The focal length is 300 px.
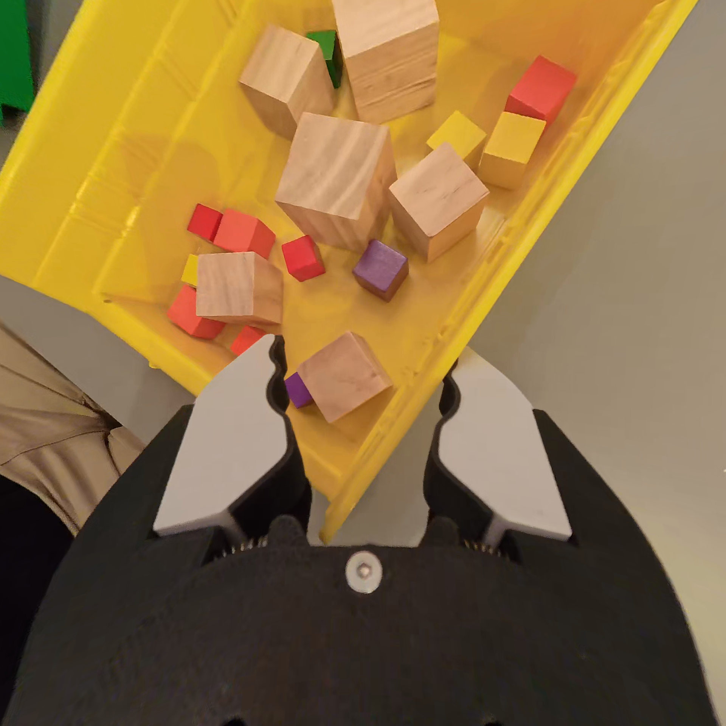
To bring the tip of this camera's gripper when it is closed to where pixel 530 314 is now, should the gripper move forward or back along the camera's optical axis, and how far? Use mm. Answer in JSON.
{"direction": "forward", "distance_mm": 48}

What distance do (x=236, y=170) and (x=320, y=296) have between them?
110 mm

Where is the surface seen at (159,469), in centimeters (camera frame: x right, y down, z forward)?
(-4.6, 2.4, 6.9)

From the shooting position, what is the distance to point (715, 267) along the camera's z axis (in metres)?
0.174

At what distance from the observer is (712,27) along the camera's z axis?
0.177 m

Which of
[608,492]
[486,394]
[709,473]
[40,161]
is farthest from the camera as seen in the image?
[709,473]

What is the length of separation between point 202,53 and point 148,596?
0.810 ft

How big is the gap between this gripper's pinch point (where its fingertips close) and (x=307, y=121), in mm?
124

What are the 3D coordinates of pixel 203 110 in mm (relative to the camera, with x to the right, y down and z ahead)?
(-96, -152, 184)

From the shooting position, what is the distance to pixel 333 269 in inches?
8.24

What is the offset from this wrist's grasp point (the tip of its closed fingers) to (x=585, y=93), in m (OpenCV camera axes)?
(0.125, -0.142, 0.028)

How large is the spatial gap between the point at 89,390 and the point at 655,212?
0.421 m

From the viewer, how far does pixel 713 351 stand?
0.566ft

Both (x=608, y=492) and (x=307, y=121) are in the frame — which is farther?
(x=307, y=121)

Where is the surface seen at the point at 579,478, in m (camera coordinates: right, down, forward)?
(0.049, 0.026, 0.069)

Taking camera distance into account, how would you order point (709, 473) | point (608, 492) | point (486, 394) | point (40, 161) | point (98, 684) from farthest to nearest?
point (709, 473), point (40, 161), point (486, 394), point (608, 492), point (98, 684)

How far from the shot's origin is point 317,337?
0.211 m

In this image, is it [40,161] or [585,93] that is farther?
[585,93]

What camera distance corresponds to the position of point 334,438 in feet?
0.617

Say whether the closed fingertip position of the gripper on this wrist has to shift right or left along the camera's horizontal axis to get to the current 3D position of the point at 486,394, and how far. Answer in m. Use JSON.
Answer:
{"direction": "right", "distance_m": 0.037}

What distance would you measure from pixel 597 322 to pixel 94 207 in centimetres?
29.6

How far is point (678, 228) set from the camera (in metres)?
0.178

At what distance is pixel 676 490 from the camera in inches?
6.85

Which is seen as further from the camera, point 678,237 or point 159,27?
point 678,237

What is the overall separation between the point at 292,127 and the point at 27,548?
0.394 meters

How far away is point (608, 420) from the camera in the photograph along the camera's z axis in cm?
18.2

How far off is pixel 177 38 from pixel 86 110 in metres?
0.061
